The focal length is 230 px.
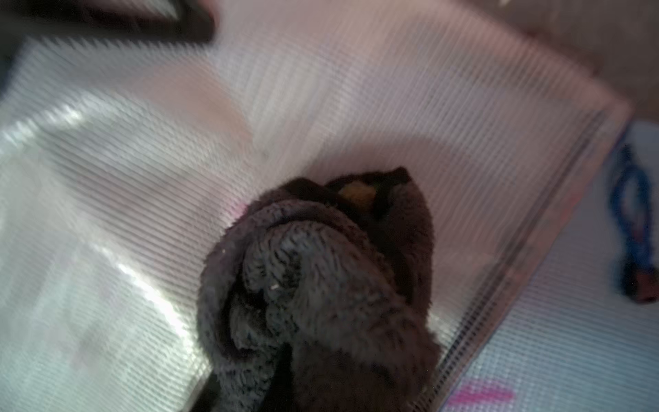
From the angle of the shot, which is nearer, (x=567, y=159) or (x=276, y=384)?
(x=276, y=384)

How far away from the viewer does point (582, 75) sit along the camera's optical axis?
11.4 centimetres

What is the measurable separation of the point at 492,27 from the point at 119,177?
0.660ft

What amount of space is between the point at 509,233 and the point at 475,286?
0.03 meters

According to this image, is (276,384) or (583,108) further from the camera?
(583,108)

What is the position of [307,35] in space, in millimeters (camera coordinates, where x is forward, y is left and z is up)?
(118, 9, 80)

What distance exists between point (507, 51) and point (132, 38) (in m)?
0.17

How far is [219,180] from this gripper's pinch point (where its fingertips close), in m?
0.09

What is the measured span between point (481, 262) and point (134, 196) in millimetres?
181

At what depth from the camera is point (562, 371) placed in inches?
4.63

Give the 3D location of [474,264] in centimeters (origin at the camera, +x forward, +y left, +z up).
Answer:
(11.9, -7.7, -2.9)

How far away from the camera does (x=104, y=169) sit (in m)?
0.12

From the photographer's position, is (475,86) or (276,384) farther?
(475,86)

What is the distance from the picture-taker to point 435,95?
116mm

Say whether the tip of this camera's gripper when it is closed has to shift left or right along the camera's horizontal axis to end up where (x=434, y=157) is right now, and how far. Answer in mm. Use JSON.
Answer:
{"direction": "right", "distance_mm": 54}

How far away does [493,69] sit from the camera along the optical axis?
115 mm

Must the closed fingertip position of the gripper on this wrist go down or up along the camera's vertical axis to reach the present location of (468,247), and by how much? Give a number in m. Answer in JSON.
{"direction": "up", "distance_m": 0.030}

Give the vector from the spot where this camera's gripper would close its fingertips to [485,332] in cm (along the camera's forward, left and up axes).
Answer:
(2.6, -8.3, -1.2)

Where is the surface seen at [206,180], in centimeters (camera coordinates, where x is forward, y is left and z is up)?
(11.9, 6.1, 1.2)

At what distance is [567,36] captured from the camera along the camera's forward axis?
4.48 inches

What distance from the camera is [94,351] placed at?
125mm

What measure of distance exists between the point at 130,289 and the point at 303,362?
11.9cm

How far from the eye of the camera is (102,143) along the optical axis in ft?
0.38

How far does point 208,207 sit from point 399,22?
13.0 centimetres

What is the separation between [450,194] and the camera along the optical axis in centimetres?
11.7
